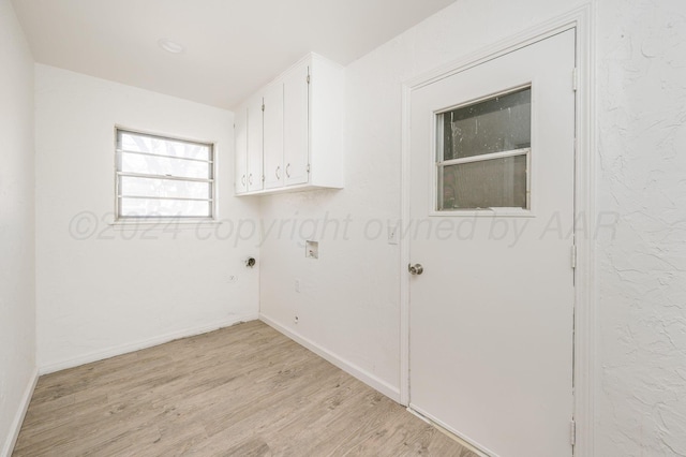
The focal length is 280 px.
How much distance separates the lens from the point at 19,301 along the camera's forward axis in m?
1.83

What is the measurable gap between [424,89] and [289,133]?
1.14m

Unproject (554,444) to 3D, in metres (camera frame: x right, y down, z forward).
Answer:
(0.97, 0.99, 1.29)

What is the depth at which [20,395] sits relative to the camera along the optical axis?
1.81 meters

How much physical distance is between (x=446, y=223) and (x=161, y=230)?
9.04 ft

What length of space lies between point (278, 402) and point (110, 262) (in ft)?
6.69

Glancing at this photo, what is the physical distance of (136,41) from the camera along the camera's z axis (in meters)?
2.00

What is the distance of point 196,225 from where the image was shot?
310 cm

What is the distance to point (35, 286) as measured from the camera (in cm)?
227

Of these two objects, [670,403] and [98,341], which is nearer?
[670,403]

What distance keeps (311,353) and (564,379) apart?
1965mm

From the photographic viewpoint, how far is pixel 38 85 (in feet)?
7.41

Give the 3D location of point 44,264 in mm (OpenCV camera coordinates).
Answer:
(-2460, 296, 2324)

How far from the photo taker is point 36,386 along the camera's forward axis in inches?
83.9

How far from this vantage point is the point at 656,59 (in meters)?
1.06

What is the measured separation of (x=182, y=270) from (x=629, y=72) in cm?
358

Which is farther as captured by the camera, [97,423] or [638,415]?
[97,423]

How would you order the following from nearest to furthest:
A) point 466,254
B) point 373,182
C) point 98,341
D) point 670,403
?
1. point 670,403
2. point 466,254
3. point 373,182
4. point 98,341

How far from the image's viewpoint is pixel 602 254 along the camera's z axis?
3.84ft

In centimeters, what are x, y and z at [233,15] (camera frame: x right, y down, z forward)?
(-68, -132, 175)

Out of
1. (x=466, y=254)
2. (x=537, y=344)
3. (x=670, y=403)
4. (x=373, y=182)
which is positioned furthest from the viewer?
(x=373, y=182)

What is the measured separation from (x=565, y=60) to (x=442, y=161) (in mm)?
692

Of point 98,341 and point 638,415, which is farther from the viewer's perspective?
point 98,341
